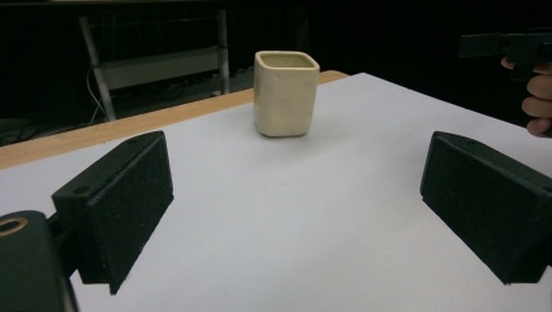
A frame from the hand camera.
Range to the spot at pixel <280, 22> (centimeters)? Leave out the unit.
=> 256.1
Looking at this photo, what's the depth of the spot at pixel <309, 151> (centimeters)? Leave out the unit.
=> 40.8
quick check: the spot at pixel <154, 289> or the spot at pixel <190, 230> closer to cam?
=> spot at pixel <154, 289>
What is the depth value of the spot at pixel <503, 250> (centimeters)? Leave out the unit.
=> 7.1
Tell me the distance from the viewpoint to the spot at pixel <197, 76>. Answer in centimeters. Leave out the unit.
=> 234.9
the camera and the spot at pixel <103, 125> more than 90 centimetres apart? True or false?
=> false
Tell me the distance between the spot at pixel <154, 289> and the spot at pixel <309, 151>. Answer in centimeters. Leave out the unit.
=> 25.9
